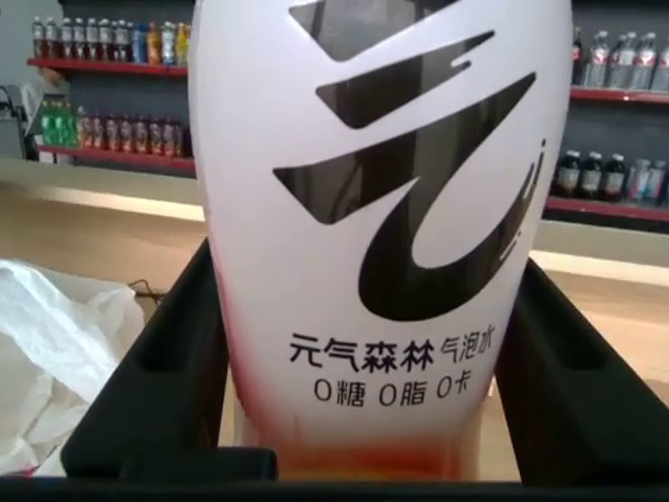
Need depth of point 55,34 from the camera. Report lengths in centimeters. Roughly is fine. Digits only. 210
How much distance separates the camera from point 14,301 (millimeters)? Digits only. 395
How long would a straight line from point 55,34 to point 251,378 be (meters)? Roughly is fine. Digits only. 2.61
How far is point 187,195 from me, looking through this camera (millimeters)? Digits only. 583
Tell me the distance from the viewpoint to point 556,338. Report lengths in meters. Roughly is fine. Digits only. 0.09
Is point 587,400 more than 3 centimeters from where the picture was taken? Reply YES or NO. YES
